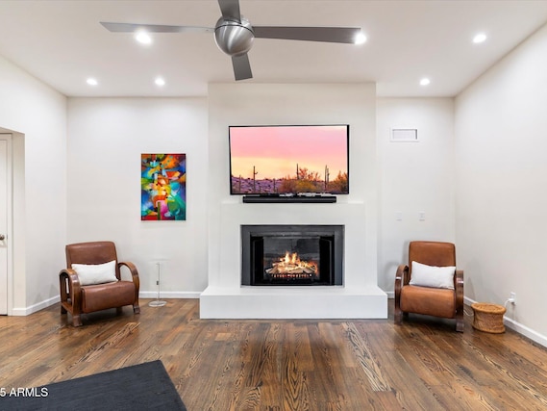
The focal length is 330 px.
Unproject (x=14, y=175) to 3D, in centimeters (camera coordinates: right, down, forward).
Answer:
(-318, -37, 422)

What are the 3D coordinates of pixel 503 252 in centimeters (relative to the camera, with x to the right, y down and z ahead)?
(256, 52, 360)

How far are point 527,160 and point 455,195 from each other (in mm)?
1570

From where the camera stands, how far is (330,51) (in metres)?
3.47

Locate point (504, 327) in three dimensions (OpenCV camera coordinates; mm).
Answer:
(2378, 1257, 3329)

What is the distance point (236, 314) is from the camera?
3.96 m

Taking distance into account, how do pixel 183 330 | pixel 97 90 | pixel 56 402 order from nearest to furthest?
pixel 56 402
pixel 183 330
pixel 97 90

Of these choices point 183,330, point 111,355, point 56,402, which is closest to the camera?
point 56,402

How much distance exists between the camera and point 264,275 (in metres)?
4.38

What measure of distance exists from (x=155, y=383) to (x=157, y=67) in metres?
3.31

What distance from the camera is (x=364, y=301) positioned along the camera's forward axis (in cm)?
390

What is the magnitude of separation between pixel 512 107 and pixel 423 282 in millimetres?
2155

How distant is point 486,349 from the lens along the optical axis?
2.95 meters

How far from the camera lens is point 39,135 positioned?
444cm

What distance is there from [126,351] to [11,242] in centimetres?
239

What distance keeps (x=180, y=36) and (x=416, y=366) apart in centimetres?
362

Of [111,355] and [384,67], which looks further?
[384,67]

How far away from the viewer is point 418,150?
4.81m

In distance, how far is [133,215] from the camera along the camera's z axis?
16.3 feet

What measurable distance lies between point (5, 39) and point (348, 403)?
448cm

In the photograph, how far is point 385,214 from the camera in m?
4.84

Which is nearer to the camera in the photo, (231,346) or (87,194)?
(231,346)

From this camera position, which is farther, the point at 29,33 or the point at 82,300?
the point at 82,300
